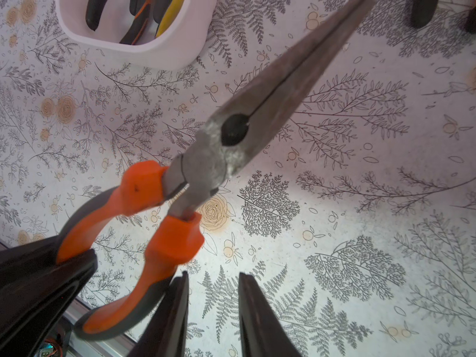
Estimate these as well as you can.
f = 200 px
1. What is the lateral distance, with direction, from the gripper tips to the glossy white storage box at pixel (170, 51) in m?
0.040m to the left
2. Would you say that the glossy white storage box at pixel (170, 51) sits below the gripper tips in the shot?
no
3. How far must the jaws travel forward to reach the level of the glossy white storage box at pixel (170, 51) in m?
0.155m
